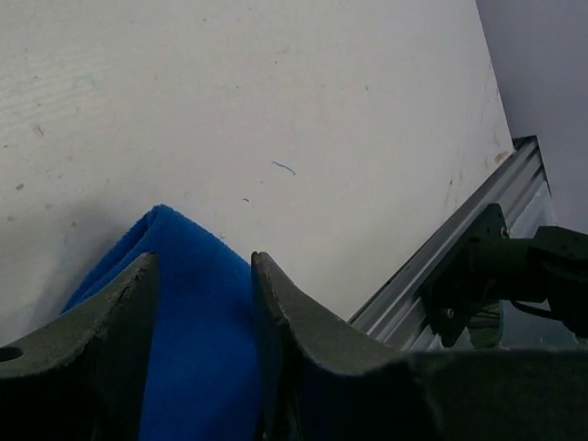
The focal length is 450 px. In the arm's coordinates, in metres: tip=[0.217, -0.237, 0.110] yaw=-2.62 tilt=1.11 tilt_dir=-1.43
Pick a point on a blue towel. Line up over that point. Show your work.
Blue towel: pixel (203, 385)
Spot straight below the gripper: (92, 253)
Gap right in the image ≈ 0.064 m
Gap up in the image ≈ -0.075 m
Image right, in the arm's axes = (cos(yaw), sin(yaw)) = (cos(-2.62), sin(-2.62)) = (-0.867, -0.498)
Image up, in the arm's axes = (-sin(yaw), cos(yaw)) = (0.498, -0.867)
Move = gap right * image right + gap up * image up = 0.064 * (-0.867, -0.498) + (-0.075) * (0.498, -0.867) = (-0.093, 0.033) m
Target = tip + move = (0.217, -0.237) + (-0.093, 0.033) = (0.124, -0.204) m
Distance to move = sqrt((-0.093)^2 + 0.033^2) = 0.099 m
Already lined up (within 0.02 m)? 0.099 >= 0.02, so no
